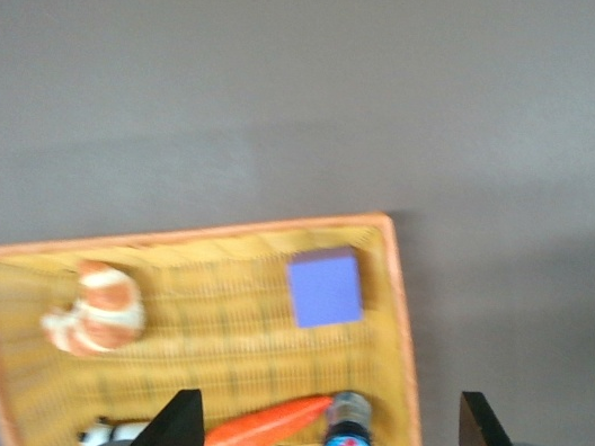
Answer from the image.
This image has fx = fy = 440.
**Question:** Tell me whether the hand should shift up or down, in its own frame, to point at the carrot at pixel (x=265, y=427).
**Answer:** down

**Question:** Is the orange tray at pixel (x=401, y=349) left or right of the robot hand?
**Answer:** right

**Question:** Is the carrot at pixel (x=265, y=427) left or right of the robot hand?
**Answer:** left

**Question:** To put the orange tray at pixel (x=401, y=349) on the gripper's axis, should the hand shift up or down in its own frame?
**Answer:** down

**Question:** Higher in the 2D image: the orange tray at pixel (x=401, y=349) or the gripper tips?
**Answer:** the orange tray at pixel (x=401, y=349)

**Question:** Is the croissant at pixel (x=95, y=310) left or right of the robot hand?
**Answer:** left

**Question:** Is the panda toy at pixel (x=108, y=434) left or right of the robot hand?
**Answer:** left

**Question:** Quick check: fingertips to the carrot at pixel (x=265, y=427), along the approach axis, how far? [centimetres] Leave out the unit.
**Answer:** 27.7

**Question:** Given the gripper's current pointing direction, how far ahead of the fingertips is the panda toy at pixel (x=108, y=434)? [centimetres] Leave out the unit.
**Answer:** 27.5

